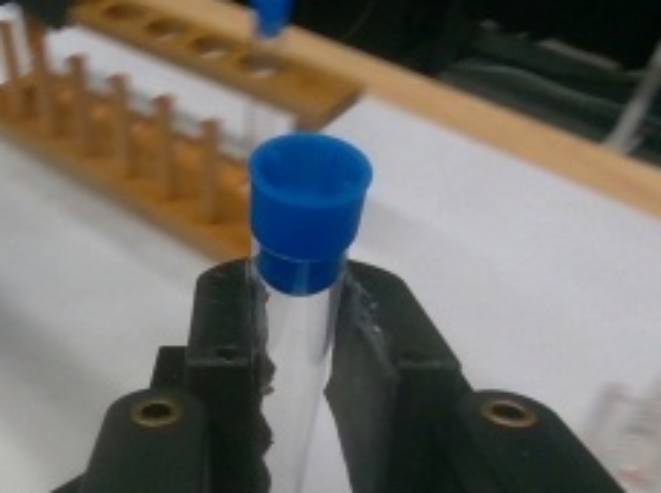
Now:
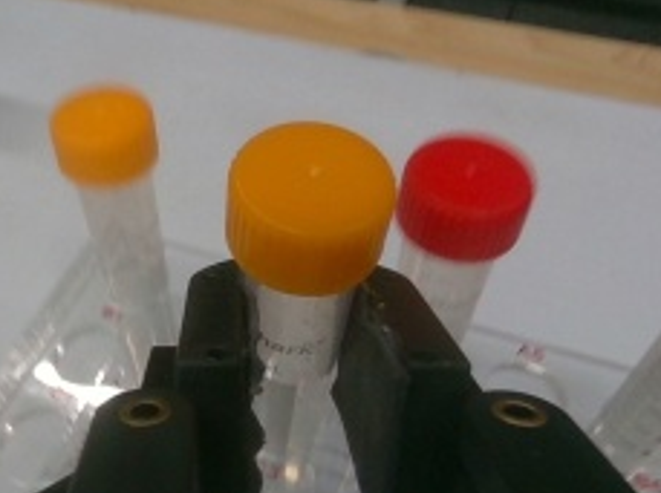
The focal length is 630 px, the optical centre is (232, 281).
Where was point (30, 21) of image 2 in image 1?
[377, 128]
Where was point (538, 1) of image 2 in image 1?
out of view
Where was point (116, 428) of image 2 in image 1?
on the gripper
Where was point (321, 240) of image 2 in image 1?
moved
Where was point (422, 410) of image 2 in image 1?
on the gripper
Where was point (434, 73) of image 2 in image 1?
out of view
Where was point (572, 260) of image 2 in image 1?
out of view
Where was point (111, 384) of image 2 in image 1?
out of view
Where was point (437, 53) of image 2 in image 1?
out of view
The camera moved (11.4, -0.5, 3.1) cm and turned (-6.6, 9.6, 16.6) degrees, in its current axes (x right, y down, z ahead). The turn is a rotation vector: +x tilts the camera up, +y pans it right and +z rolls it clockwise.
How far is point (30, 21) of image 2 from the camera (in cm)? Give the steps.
Match in image 1: (377, 128)
Lens distortion: small
Corrected for the turn = (377, 128) rotated by (6.6, -9.6, -16.6) degrees = (213, 32)
Shift in x = 213 - 30 = 183 px
Pixels from centre = 213 - 232 = -19 px
Depth = (focal length × move right - pixels from centre × move ahead) / shift = (630 × 11.4 - (-19) × 3.1) / 183 = (7182 - (-58.9)) / 183 = 7240.9 / 183 = 39.6 cm
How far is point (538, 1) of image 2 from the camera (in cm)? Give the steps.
Match in image 1: out of view, so can't triangulate
Depth by eye ≈ 159.0 cm
